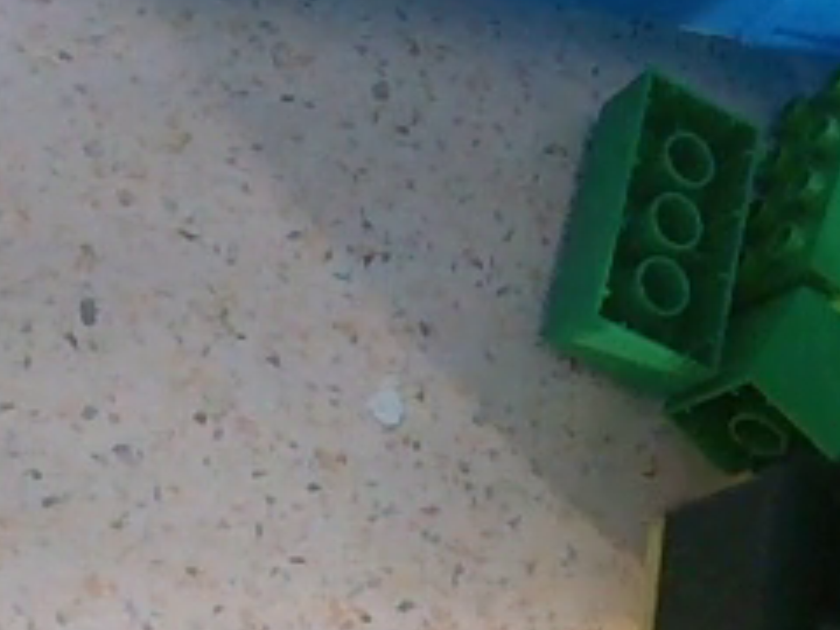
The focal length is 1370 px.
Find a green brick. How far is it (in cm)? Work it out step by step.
Position in the image: (656, 225)
Opposite edges: (572, 214), (735, 254)
Size in the image = √((735 - 572)² + (254 - 214)²) = 168 px
True size ≈ 3.7 cm
Depth = focal length · true size / size in the image = 1370 · 3.7 / 168 = 30.2 cm
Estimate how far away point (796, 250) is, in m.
0.298
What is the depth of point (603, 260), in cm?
28.2
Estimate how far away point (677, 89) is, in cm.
30.0
